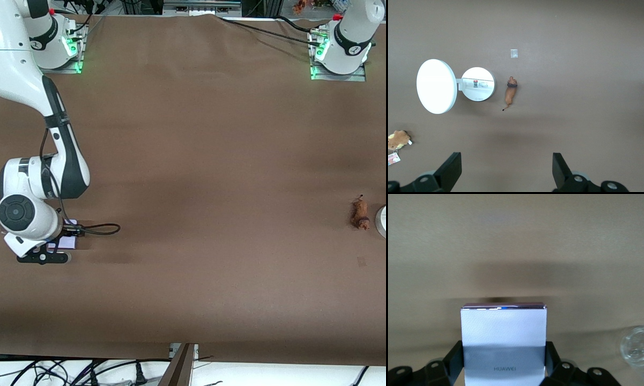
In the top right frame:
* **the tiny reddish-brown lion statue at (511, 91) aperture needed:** 32 mm
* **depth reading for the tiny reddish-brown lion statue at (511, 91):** 507 mm
